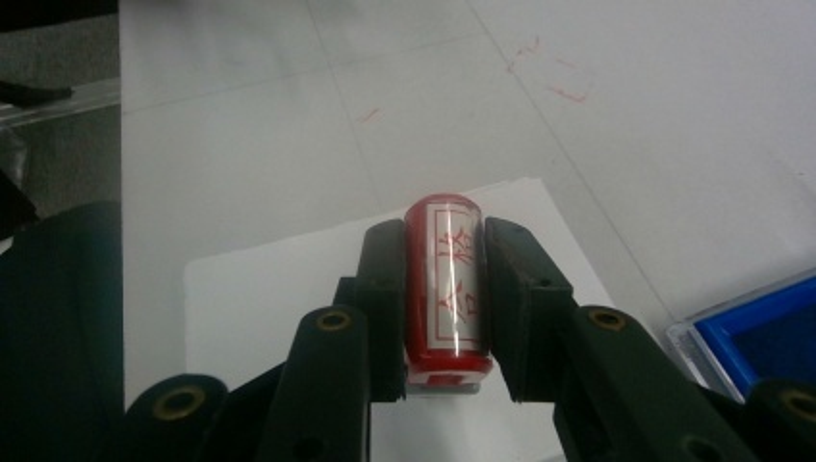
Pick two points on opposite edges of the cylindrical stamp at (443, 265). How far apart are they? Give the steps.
True size ≈ 4.4 cm
Endpoints: (439, 195), (451, 387)
Size in the image = √((451 − 439)² + (387 − 195)²) = 192 px
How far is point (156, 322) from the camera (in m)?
0.157
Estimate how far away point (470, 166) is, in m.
0.194
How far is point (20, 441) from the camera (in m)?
0.213
